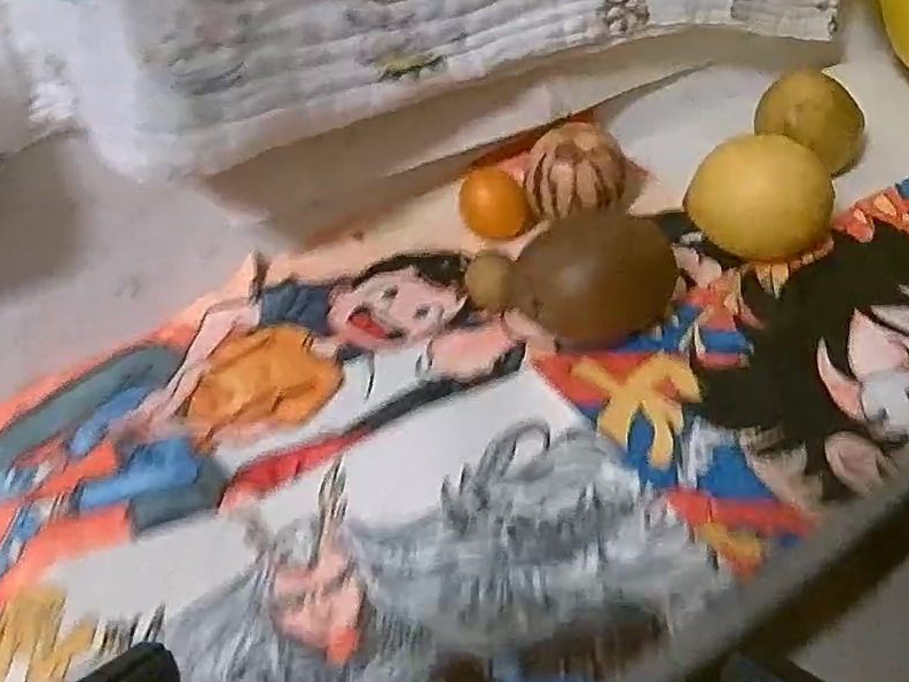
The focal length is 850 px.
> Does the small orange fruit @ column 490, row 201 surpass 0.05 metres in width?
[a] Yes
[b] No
b
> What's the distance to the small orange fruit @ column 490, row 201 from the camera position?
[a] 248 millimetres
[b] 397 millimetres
b
